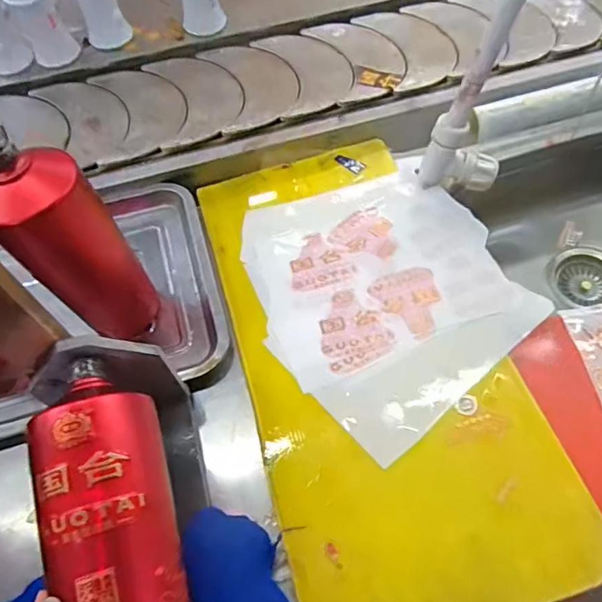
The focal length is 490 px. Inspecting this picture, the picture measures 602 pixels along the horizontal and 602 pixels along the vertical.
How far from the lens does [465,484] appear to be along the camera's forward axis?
0.383m

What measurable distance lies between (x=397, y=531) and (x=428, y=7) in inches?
28.63

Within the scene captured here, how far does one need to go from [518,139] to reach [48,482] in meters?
0.639

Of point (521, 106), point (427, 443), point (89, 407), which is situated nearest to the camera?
point (89, 407)

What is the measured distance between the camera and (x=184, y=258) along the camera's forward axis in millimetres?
547

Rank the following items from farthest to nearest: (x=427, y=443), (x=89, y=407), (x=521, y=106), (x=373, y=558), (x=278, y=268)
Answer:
(x=521, y=106)
(x=278, y=268)
(x=427, y=443)
(x=373, y=558)
(x=89, y=407)

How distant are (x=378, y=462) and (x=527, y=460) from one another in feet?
0.402

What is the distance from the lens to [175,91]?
0.686m

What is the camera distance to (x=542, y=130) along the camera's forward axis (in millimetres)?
629

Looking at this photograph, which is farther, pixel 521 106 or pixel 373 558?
pixel 521 106

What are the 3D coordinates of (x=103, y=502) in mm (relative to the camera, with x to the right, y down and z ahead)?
(-117, 119, 287)

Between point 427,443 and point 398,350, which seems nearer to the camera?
point 427,443

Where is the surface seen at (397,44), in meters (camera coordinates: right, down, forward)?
(0.139, -0.367, 0.708)

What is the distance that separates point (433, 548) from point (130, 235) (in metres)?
0.446

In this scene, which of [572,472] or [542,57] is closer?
[572,472]

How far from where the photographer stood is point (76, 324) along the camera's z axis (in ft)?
1.783

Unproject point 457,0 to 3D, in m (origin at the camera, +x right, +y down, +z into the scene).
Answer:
(0.235, -0.449, 0.737)

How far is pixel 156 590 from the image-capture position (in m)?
0.281

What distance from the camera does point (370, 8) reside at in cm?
75.1

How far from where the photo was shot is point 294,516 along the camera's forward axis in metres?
0.388

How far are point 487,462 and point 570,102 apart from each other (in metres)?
0.489

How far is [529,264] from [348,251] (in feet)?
0.991

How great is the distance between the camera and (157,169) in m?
0.594
